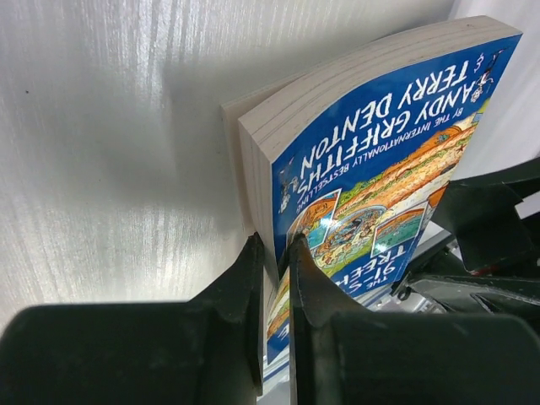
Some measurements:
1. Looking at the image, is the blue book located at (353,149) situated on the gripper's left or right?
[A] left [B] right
B
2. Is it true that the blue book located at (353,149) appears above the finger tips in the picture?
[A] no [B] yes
B
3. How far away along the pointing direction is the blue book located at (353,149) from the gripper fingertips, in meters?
0.016 m.
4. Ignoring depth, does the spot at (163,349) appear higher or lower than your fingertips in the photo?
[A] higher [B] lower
B
